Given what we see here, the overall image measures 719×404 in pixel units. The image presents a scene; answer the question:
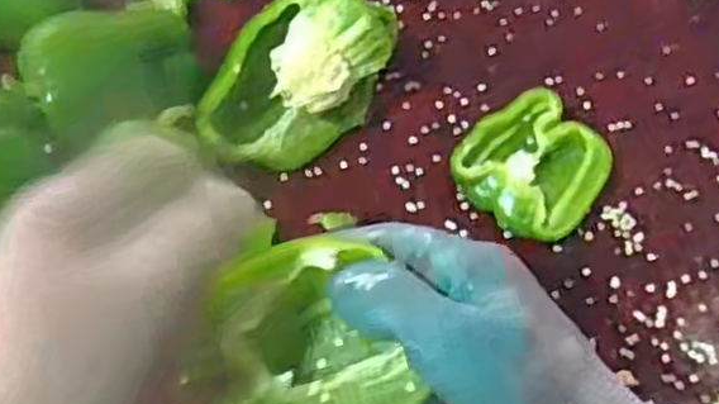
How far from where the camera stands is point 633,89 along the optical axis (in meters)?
0.551

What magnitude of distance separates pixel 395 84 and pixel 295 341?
0.786ft

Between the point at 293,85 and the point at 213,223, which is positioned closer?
the point at 213,223

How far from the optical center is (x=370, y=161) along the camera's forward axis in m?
0.504

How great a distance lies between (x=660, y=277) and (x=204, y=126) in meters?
0.267

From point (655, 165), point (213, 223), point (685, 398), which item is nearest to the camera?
point (213, 223)

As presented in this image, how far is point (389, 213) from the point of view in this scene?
1.605ft

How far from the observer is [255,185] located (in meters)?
0.478

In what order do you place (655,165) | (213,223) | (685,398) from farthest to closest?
(655,165) > (685,398) > (213,223)

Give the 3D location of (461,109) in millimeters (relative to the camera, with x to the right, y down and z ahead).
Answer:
(60, -56, 530)

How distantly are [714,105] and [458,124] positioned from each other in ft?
0.530

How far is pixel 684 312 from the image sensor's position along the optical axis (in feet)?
1.591

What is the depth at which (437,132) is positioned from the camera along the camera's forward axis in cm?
51.9

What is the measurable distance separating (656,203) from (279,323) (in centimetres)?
27.5

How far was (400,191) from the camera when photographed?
496mm

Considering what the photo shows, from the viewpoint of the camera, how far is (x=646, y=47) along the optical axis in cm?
56.5

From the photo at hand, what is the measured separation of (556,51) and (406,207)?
0.151 metres

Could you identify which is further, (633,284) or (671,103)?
(671,103)

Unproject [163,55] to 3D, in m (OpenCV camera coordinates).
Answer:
(-0.109, -0.081, 0.462)

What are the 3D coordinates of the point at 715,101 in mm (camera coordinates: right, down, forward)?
(217, -60, 557)

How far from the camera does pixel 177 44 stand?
0.469 meters

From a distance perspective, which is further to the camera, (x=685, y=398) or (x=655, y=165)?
(x=655, y=165)

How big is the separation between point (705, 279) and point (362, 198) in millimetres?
196
